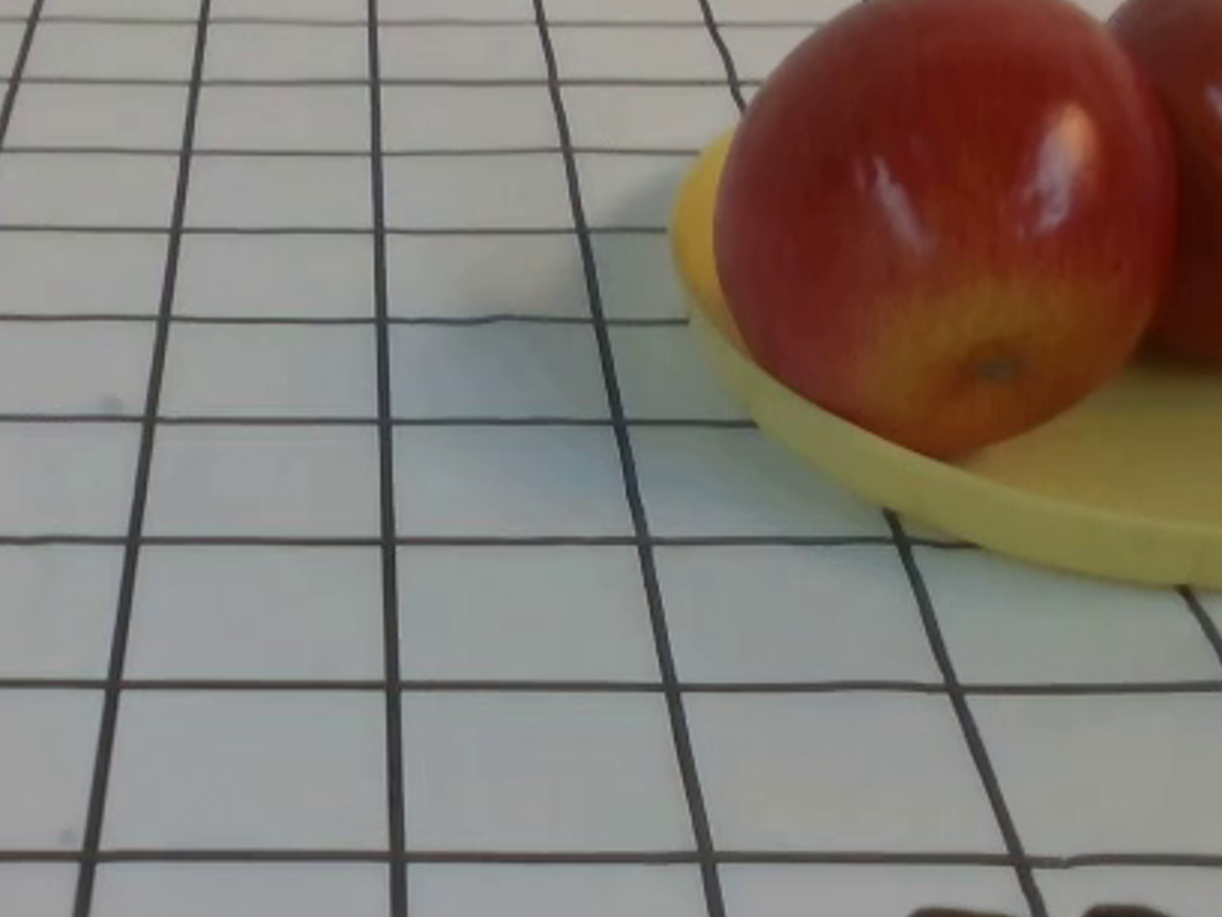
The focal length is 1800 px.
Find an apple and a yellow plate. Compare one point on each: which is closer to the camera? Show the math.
Apple: pixel (944, 202), depth ≈ 30.4 cm
Yellow plate: pixel (1178, 474), depth ≈ 35.0 cm
Comparison: 30.4 < 35.0
Closer: apple
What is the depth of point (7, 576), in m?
0.333
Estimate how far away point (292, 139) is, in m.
0.464
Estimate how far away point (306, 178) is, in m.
0.448
